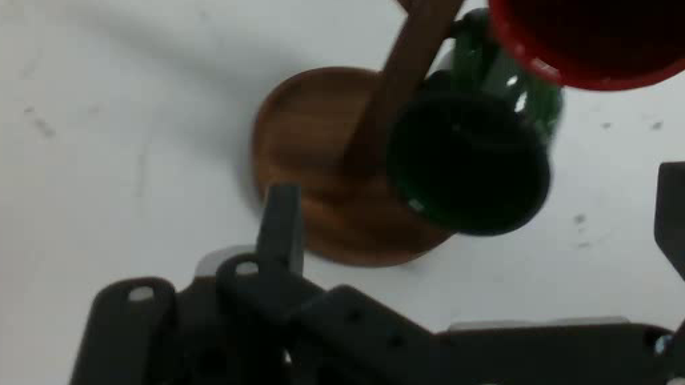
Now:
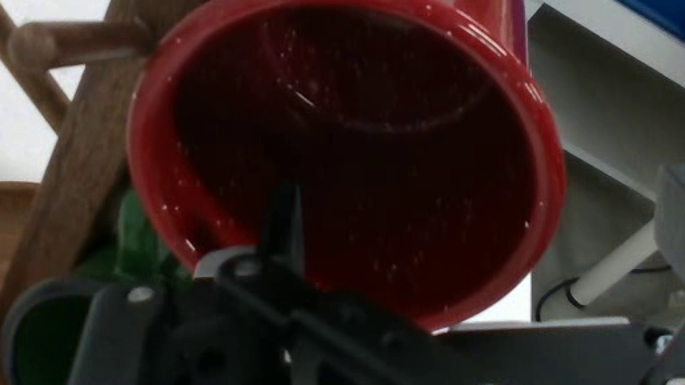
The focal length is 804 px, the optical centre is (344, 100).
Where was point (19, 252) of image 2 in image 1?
[378, 89]
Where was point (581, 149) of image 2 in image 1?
out of view
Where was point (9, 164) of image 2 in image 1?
[316, 59]
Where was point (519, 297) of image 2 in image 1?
out of view
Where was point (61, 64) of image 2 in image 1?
out of view
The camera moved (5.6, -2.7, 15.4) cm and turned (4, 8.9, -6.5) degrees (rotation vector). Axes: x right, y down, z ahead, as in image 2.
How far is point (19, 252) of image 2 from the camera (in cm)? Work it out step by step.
Same point in image 1: (378, 89)
Lens distortion: small
Corrected for the turn = (378, 89) rotated by (-4, -8.9, 6.5) degrees = (251, 142)
Parallax in x = 251 - 19 = 232 px
Pixels from centre = 251 - 344 = -93 px
Depth = (focal length × move right - pixels from centre × move ahead) / parallax = (804 × 5.6 - (-93) × 15.4) / 232 = (4502.4 - (-1432.2)) / 232 = 5934.6 / 232 = 25.6 cm
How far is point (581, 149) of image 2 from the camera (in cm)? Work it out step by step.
Same point in image 1: out of view, so can't triangulate
Depth by eye ≈ 128.9 cm
